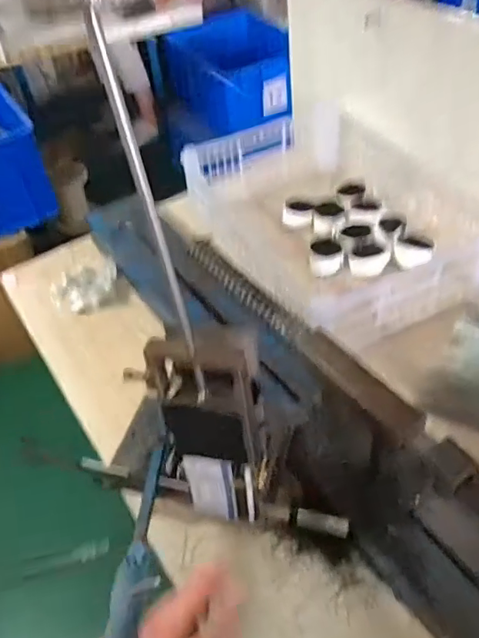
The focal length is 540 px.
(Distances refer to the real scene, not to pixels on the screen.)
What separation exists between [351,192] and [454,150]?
165mm

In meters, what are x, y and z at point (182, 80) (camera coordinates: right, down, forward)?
(-0.241, -0.995, 2.366)

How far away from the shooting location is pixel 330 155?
969 mm

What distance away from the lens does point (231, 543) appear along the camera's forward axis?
0.511 metres

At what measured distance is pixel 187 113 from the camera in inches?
96.11

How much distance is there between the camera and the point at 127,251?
82.5 centimetres

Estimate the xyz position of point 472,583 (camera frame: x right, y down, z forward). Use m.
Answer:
(0.194, 0.220, 0.430)

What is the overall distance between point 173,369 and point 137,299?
43.0cm

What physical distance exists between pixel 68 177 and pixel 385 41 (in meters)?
1.377

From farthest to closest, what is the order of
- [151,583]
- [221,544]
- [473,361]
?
[473,361] → [221,544] → [151,583]

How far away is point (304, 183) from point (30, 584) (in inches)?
41.21

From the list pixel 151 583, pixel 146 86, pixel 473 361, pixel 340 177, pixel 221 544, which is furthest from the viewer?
pixel 146 86

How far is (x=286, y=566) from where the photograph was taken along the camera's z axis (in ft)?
1.609

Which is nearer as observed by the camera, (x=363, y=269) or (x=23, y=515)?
(x=363, y=269)

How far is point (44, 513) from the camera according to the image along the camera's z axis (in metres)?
1.256

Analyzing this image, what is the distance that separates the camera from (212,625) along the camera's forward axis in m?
0.299

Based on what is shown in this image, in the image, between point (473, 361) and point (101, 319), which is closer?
point (473, 361)

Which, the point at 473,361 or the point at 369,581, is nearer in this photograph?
the point at 369,581

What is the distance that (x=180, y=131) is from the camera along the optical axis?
246.3 centimetres

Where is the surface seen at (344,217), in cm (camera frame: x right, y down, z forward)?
(16.1, -15.3, 84.4)

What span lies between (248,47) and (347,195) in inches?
75.85

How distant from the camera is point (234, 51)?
2477mm
